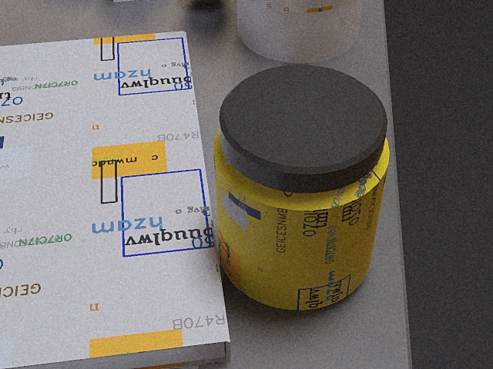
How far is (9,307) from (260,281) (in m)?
0.12

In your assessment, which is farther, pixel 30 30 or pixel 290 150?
pixel 30 30

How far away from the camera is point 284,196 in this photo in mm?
304

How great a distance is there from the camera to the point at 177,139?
424 millimetres

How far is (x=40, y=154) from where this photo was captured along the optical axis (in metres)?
0.42

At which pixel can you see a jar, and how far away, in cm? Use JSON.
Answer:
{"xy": [299, 184], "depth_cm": 29.7}

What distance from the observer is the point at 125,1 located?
0.56 metres

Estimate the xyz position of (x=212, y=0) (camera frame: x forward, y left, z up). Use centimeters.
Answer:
(54.9, 2.6, 13.8)

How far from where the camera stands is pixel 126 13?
0.55m

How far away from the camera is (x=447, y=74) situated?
1.66 metres

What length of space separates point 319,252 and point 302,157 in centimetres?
5.0

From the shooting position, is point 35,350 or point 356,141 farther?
point 35,350

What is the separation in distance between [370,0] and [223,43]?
0.409 feet

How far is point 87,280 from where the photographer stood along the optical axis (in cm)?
35.3

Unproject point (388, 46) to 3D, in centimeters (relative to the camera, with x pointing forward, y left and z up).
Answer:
(173.2, -33.5, 32.6)

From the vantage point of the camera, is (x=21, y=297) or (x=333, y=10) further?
(x=333, y=10)

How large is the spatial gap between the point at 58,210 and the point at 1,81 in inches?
4.86

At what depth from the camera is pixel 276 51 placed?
0.50 meters
